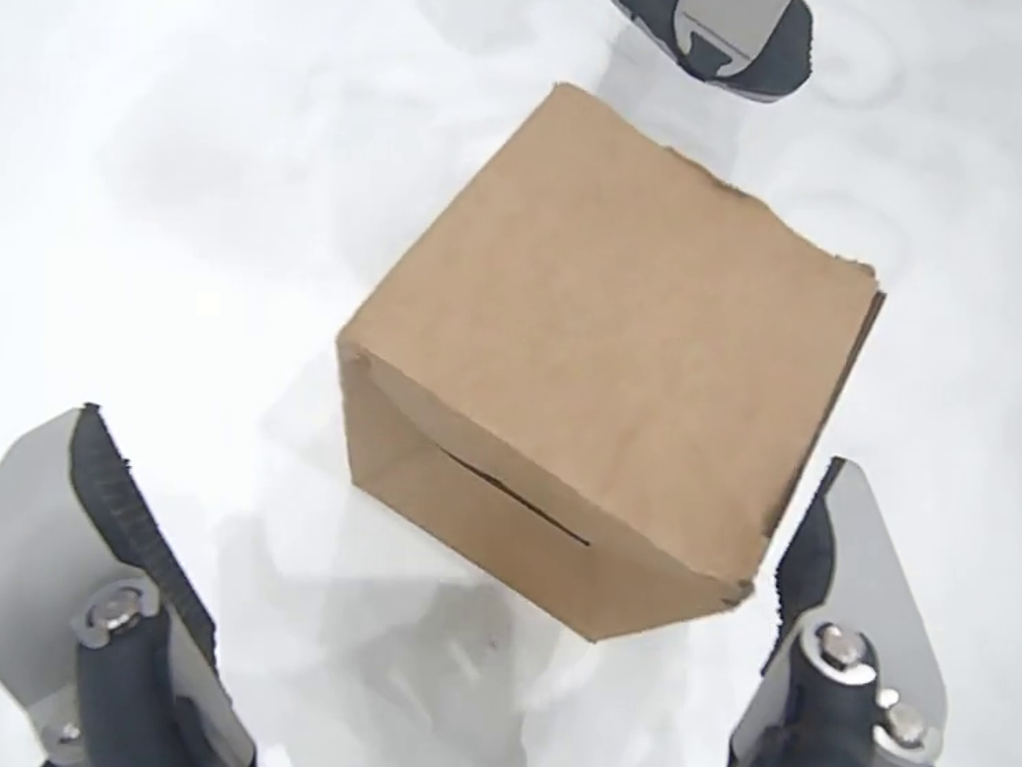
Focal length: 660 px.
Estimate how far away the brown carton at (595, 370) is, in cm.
11.7
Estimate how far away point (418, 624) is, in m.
0.172
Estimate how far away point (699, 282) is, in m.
0.126
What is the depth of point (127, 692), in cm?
7.2
